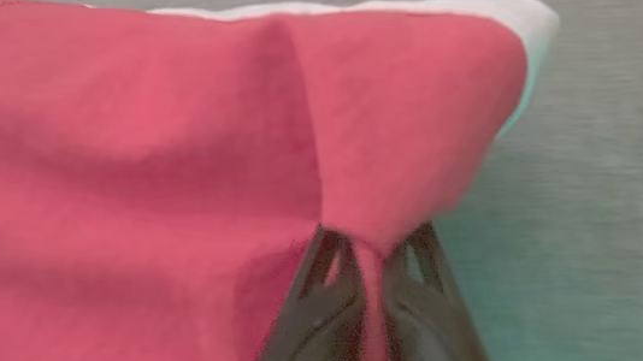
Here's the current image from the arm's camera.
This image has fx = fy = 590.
estimated depth of the folded red garment seen at (78, 185) (centimeters): 12
further back: pixel (529, 295) or pixel (142, 125): pixel (529, 295)
pixel (178, 84) distance from lens (centimeters): 12
pixel (190, 96) camera distance (centimeters): 12
farther from viewpoint pixel (19, 183) vs pixel (630, 41): pixel (630, 41)
spatial distance pixel (178, 84) to the folded red garment seen at (78, 185) (centimeters): 3
lens-to-pixel (136, 176) distance (centimeters): 12
